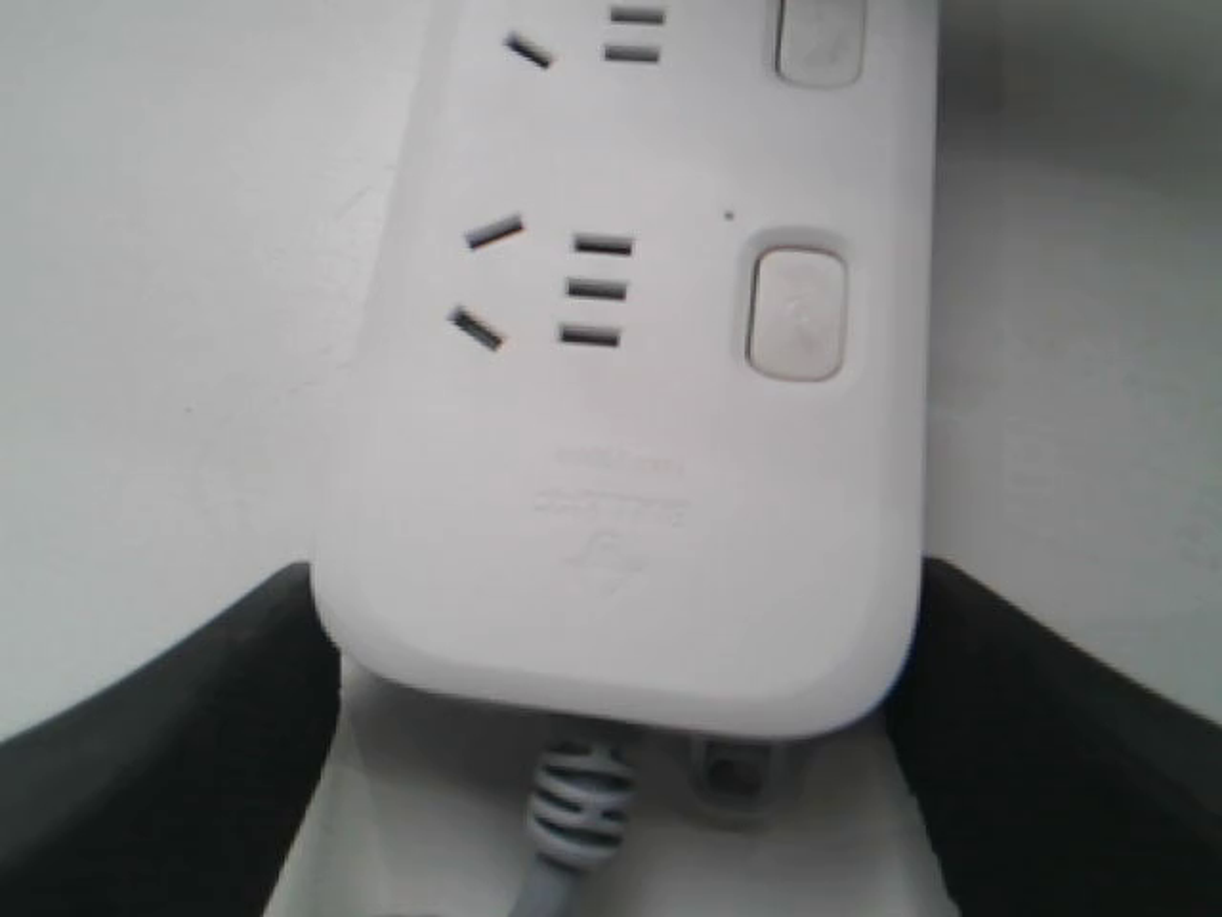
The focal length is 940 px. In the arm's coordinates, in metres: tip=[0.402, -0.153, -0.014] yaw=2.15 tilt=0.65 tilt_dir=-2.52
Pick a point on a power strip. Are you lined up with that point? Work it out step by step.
Power strip: pixel (631, 461)
Where the gripper would land if lowered straight down: (620, 666)
Offset right in the picture: about 0.002 m
Offset up in the picture: about 0.021 m
Picture right, in the arm's axes = (cos(yaw), sin(yaw)) = (cos(2.15), sin(2.15)) = (-0.547, 0.837)
Picture up, in the arm's axes = (-sin(yaw), cos(yaw)) = (-0.837, -0.547)
Move = offset right * picture right + offset up * picture up = 0.002 * (-0.547, 0.837) + 0.021 * (-0.837, -0.547) = (-0.019, -0.010) m
Goal = tip + move = (0.402, -0.153) + (-0.019, -0.010) = (0.383, -0.163) m
Distance to move = sqrt((-0.019)^2 + (-0.010)^2) = 0.021 m
Lined up (within 0.02 m)? 0.021 >= 0.02, so no
